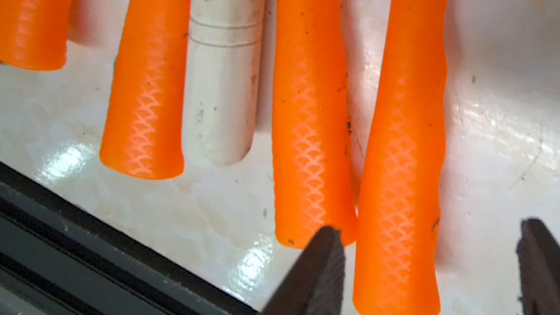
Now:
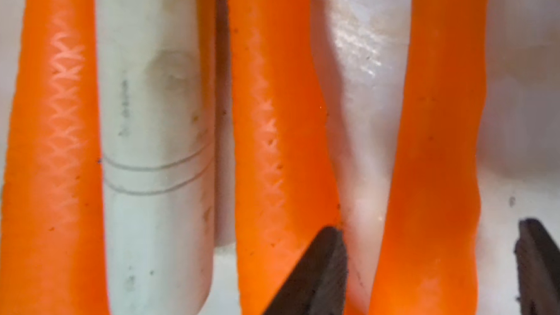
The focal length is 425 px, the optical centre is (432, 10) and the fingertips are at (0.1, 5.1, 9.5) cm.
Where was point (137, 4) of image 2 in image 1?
out of view
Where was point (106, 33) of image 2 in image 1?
out of view
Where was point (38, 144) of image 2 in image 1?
[146, 18]
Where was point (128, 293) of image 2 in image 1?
[198, 124]
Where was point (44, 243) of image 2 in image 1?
[142, 93]
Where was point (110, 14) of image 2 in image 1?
out of view
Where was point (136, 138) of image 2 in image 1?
[215, 3]
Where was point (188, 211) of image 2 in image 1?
[243, 67]
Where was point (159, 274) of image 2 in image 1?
[220, 111]
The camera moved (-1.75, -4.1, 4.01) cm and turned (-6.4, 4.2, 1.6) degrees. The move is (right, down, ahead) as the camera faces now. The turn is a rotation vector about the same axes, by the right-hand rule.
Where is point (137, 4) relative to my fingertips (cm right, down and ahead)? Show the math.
Same point in image 1: out of view, so can't triangulate
Estimated depth ≈ 8.8 cm
Right of the camera = (x - centre x) · depth / focal length = (137 - 432) · 8.8 / 425 = -6.1 cm
Down from the camera = (y - centre y) · depth / focal length = (4 - 10) · 8.8 / 425 = -0.1 cm
From the fingertips = (right, down, depth) - fingertips = (-6.1, -0.1, 8.8) - (0.1, 5.1, 9.5) = (-6.2, -5.2, -0.7) cm
Would closing now pinch that exact spot? no
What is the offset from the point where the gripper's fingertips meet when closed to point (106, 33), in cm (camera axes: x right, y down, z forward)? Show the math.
Same point in image 1: out of view, so can't triangulate
Estimated depth ≈ 9.0 cm
Right of the camera = (x - centre x) · depth / focal length = (106 - 432) · 9.0 / 425 = -6.9 cm
Down from the camera = (y - centre y) · depth / focal length = (33 - 10) · 9.0 / 425 = 0.5 cm
From the fingertips = (right, down, depth) - fingertips = (-6.9, 0.5, 9.0) - (0.1, 5.1, 9.5) = (-7.0, -4.6, -0.5) cm
Would closing now pinch that exact spot? no
